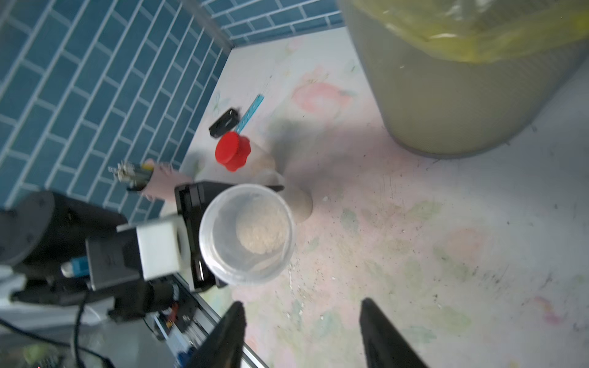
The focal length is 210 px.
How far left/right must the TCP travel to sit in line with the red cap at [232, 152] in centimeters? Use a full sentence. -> The lateral offset of the red cap at [232, 152] from the gripper fingertips is 12.6 cm to the left.
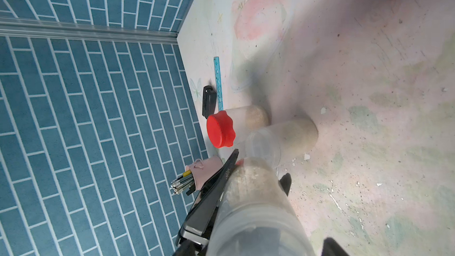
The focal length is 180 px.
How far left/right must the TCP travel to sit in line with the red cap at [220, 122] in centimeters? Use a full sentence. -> The lateral offset of the red cap at [220, 122] from the gripper fingertips is 6.8 cm to the left.
